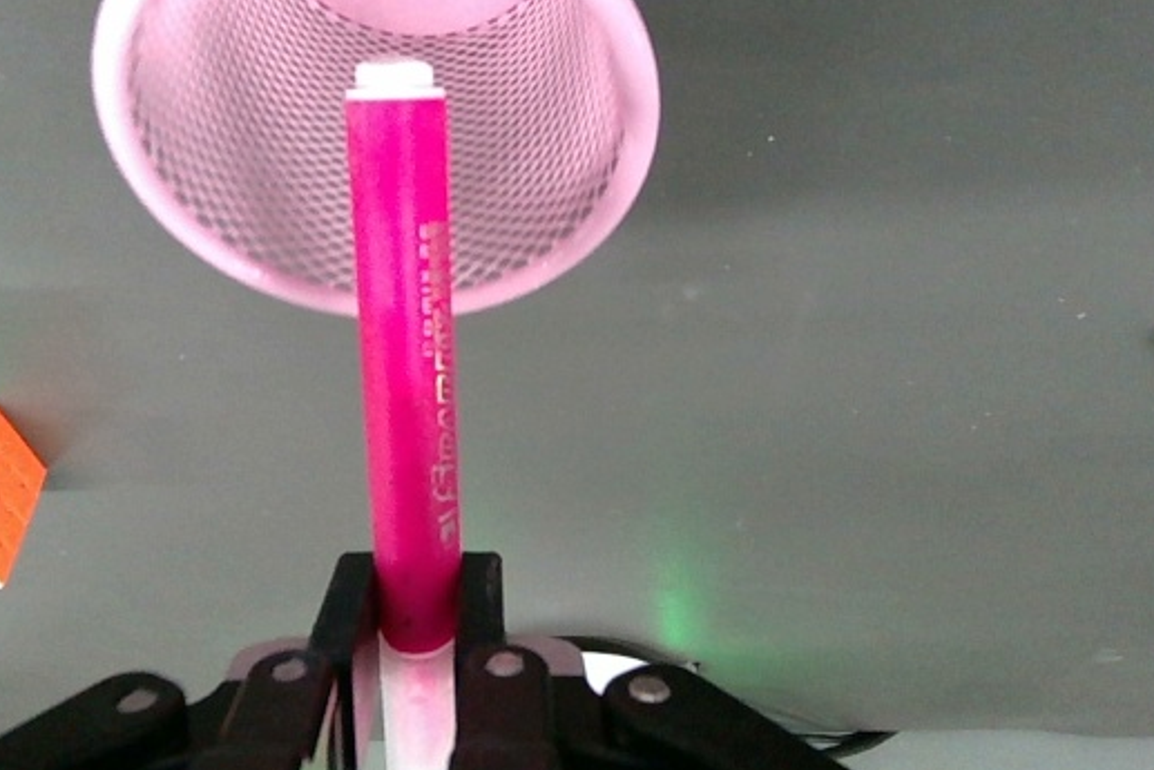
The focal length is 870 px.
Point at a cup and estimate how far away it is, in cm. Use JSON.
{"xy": [271, 81], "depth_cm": 19.1}
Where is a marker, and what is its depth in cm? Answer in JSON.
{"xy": [414, 416], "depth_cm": 13.6}
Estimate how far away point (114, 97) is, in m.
0.13
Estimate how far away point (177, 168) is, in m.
0.15
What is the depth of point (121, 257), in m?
0.30
